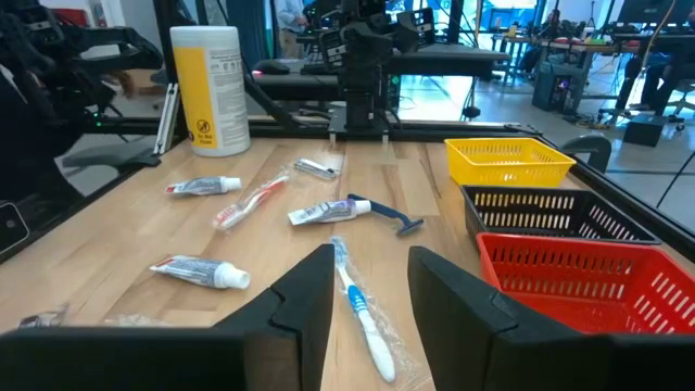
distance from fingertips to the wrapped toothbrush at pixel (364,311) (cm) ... 20
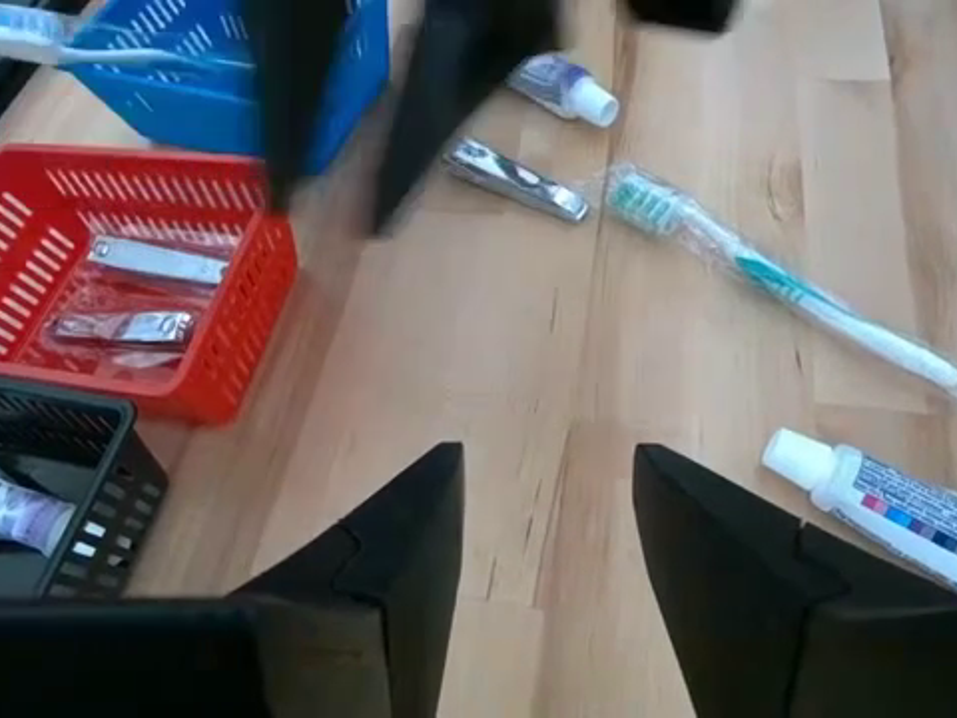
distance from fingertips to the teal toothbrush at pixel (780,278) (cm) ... 20
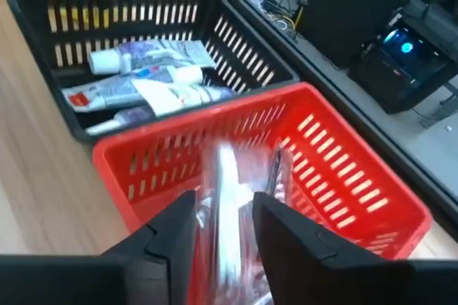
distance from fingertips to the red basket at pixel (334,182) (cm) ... 11
